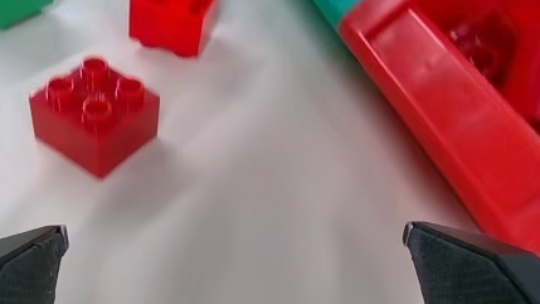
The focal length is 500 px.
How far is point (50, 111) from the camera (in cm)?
16.5
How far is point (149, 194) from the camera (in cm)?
17.1
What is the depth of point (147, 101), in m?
0.173
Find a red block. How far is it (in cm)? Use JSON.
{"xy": [95, 115], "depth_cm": 15.8}
